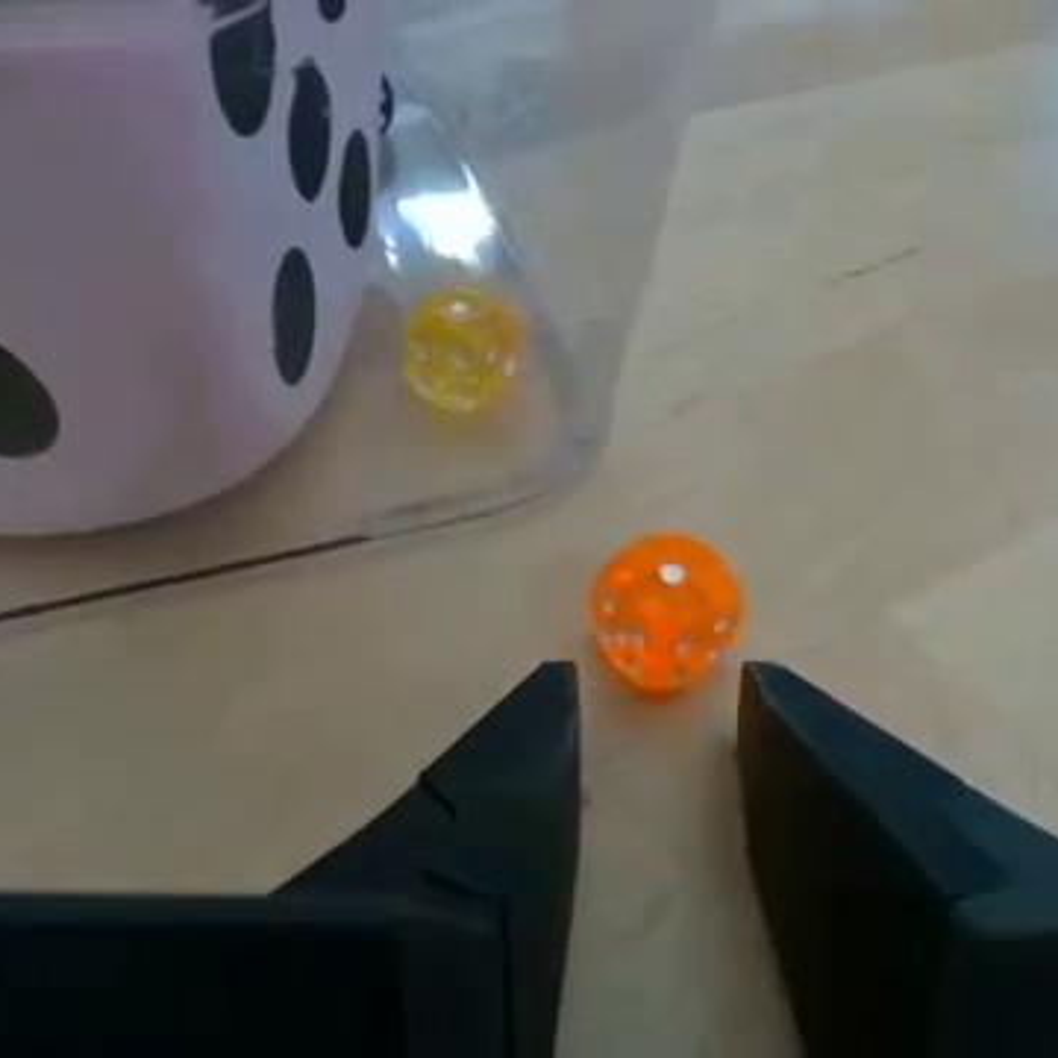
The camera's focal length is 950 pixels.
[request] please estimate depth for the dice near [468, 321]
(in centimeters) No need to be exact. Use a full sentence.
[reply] Looking through the camera, the dice near [468, 321] is about 15 centimeters away.
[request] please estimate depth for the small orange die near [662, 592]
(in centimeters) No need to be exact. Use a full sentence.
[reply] Looking through the camera, the small orange die near [662, 592] is about 12 centimeters away.
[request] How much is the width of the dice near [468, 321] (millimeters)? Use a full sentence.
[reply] To grasp the dice near [468, 321], the gripper must open about 18 millimeters.
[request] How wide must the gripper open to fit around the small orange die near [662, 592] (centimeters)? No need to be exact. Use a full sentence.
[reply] The small orange die near [662, 592] has a width of 2 centimeters.
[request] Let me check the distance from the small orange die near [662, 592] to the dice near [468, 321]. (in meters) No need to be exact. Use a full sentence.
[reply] The 3D distance between the small orange die near [662, 592] and the dice near [468, 321] comes to 0.06 meters.
